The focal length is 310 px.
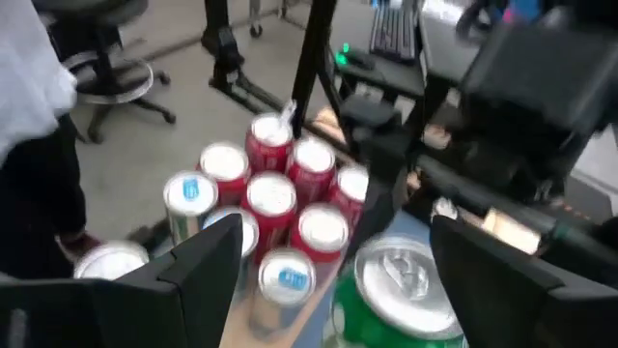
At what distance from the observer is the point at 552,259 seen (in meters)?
0.147

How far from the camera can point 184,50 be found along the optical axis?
97.12 inches

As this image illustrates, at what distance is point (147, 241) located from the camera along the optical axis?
498 millimetres

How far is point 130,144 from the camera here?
1.753 meters

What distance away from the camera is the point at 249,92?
2.910 feet

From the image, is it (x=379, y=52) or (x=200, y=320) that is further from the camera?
(x=379, y=52)

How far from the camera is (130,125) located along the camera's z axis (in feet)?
6.056

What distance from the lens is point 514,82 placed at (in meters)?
0.146

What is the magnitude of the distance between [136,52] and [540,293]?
2739mm

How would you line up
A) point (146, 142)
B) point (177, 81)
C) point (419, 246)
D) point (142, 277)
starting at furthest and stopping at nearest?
point (177, 81) → point (146, 142) → point (419, 246) → point (142, 277)

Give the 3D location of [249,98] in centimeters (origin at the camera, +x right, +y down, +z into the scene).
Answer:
(-17.5, -21.9, 88.0)

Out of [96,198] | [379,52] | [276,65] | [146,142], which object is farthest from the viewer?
[276,65]

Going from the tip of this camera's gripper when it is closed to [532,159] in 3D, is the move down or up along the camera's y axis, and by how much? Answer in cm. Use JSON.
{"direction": "up", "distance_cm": 2.7}

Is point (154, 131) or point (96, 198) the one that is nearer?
point (96, 198)

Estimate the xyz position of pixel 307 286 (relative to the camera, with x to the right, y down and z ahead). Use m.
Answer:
(-0.004, 0.098, 0.278)

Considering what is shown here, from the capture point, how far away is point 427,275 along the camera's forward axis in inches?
5.37

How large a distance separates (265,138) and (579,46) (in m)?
0.319

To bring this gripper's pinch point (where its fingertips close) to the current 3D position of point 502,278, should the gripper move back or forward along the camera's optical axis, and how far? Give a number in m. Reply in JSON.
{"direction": "back", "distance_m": 0.037}

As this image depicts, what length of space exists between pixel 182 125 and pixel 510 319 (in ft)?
6.833

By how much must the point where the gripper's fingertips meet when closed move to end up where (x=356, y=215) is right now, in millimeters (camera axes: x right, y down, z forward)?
(44, 28, 268)

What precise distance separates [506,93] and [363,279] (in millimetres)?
110

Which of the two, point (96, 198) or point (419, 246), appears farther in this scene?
point (96, 198)

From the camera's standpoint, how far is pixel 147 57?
2.284 metres

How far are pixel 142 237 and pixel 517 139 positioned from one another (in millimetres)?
519

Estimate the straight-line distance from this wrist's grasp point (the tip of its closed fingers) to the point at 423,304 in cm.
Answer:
5.0

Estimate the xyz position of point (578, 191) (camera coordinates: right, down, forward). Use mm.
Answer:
(1997, 117, 2309)

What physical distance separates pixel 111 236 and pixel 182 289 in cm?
161.9
